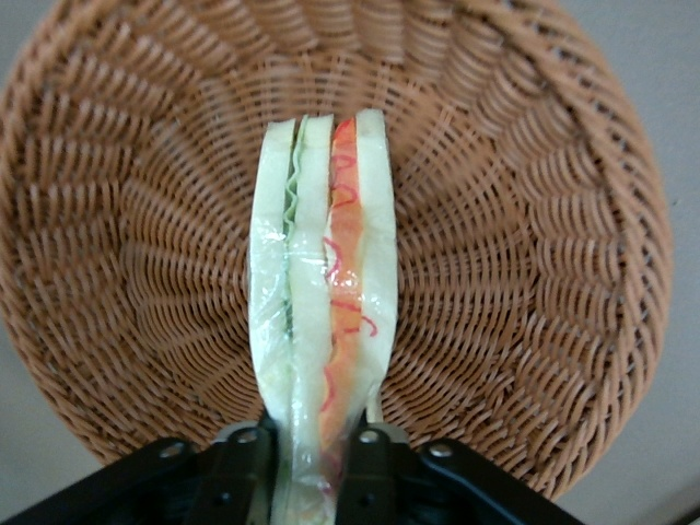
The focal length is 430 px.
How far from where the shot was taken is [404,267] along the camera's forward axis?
214mm

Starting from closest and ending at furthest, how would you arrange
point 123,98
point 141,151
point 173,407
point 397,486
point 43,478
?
point 397,486
point 123,98
point 141,151
point 173,407
point 43,478

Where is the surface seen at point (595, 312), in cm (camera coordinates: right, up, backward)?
(10.1, -1.8, -17.6)

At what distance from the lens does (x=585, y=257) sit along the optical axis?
0.174 metres

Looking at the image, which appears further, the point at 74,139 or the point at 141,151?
the point at 141,151

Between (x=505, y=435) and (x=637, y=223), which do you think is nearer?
(x=637, y=223)

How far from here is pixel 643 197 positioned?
14.7cm

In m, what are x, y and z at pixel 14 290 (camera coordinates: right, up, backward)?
(-0.161, -0.011, -0.200)

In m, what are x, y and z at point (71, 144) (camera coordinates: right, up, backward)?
(-0.127, 0.056, -0.190)

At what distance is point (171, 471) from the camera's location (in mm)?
104

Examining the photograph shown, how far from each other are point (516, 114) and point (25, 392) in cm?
34.4

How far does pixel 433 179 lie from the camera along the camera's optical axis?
19.5 cm

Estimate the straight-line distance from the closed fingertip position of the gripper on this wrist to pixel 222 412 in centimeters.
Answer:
11.8

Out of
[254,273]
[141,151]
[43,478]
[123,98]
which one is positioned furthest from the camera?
[43,478]

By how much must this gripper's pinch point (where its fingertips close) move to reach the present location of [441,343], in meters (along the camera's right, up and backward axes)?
(0.059, 0.012, -0.060)

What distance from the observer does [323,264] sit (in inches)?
5.45

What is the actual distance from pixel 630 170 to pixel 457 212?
7.2cm

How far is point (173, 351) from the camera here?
0.247 m

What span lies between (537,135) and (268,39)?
4.68 inches

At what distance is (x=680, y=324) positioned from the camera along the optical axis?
216 millimetres

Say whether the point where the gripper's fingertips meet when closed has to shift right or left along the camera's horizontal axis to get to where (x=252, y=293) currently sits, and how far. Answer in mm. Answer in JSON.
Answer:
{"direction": "left", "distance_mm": 21}

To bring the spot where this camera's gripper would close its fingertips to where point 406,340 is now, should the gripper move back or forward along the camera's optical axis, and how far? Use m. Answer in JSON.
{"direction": "forward", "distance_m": 0.061}

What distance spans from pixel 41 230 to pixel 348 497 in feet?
0.645

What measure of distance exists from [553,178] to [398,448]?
0.123 metres

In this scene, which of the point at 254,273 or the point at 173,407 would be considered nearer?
the point at 254,273

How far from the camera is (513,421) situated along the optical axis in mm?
212

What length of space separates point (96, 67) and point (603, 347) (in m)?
0.237
